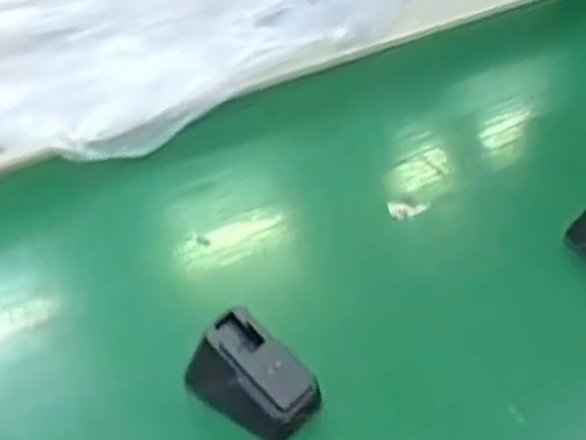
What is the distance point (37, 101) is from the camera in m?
0.62

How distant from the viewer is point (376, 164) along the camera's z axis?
1264mm

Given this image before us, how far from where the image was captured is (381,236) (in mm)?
1343

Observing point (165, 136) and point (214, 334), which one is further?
point (165, 136)

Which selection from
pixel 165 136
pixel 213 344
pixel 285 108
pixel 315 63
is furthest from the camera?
pixel 285 108

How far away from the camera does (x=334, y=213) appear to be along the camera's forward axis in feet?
4.18

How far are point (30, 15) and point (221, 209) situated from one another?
0.56 m

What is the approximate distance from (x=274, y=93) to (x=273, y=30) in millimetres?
403

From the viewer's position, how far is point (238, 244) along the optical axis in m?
1.23

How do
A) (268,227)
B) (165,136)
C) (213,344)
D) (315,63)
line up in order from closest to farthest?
(213,344)
(165,136)
(315,63)
(268,227)

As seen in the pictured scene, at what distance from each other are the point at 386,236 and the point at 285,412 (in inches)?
35.75

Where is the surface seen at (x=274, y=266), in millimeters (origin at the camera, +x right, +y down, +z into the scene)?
(-26, 65, 1273)

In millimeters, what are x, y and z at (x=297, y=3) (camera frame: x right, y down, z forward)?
(4, -166, 705)

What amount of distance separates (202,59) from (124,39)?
0.06 meters

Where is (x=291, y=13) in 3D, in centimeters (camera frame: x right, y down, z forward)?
(-0.1, -15.8, 70.5)

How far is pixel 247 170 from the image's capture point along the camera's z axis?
46.30 inches

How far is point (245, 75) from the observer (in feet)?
2.21

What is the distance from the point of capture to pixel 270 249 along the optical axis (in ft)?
4.14

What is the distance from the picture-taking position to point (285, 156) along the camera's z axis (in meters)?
1.19

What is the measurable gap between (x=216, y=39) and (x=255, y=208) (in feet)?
1.81

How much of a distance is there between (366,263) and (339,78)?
0.33 metres

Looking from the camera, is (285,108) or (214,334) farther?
(285,108)

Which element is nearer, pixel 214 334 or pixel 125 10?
pixel 214 334
